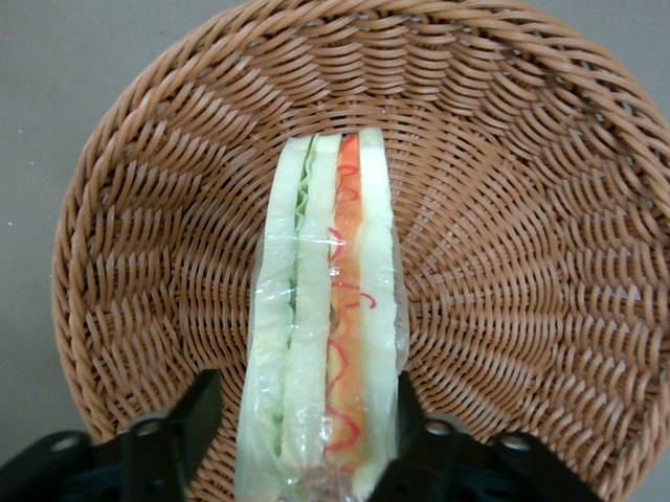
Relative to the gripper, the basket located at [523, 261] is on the right.
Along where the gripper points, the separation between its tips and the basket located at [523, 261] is 5.5 cm.
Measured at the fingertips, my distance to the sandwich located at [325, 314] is 4.3 cm.
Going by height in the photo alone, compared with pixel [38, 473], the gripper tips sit higher.
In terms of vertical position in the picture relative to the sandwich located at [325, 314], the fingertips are further down.
